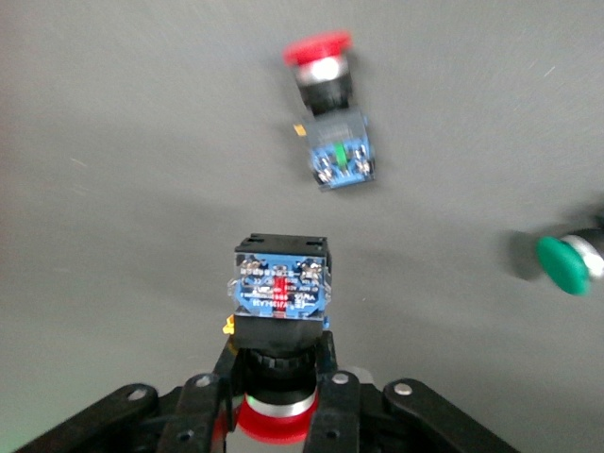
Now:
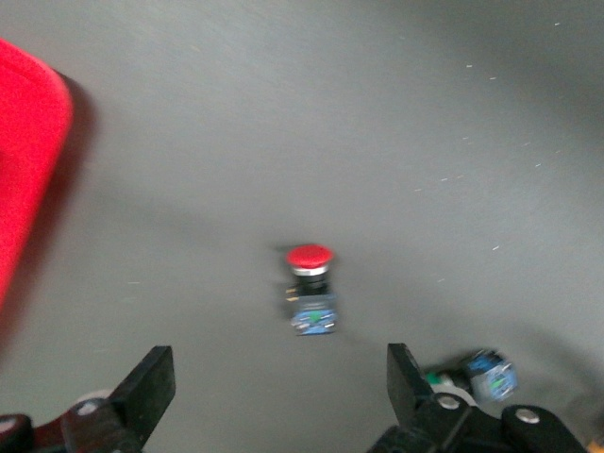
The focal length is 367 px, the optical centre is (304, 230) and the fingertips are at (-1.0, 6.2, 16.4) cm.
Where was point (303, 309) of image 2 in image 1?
[322, 143]
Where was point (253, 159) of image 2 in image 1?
out of view
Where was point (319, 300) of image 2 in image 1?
[342, 123]
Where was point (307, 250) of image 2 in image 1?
[311, 41]
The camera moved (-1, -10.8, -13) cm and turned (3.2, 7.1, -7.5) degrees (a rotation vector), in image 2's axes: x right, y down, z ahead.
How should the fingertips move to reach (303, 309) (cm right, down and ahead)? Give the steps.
In image 1: (322, 143)
Lens distortion: small
Without the rotation = (322, 143) rotated by (-3.2, -7.1, 7.5) degrees = (286, 164)
Disparity in y = 164 - 309 = -145 px
Pixels from centre = 164 - 230 = -66 px
Depth = (focal length * move down - pixels from centre * move ahead) / disparity = (367 * (-10.8) - (-66) * (-13)) / (-145) = (-3963.6 - 858) / (-145) = -4821.6 / (-145) = 33.3 cm
Right of the camera = (x - centre x) * depth / focal length = (303 - 304) * 33.3 / 367 = -0.1 cm
Down from the camera = (y - centre y) * depth / focal length = (309 - 230) * 33.3 / 367 = 7.2 cm
Offset = (right, down, depth) - fingertips = (-0.1, 7.2, 33.3) - (-1.0, 6.2, 16.4) = (0.9, 1.0, 16.9) cm
Between the fingers? no
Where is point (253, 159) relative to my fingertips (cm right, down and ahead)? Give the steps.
In image 1: out of view, so can't triangulate
Estimated depth ~ 32.5 cm
Right of the camera = (x - centre x) * depth / focal length = (253 - 304) * 32.5 / 367 = -4.5 cm
Down from the camera = (y - centre y) * depth / focal length = (159 - 230) * 32.5 / 367 = -6.3 cm
Offset = (right, down, depth) - fingertips = (-4.5, -6.3, 32.5) - (-1.0, 6.2, 16.4) = (-3.5, -12.5, 16.1) cm
Between the fingers? no
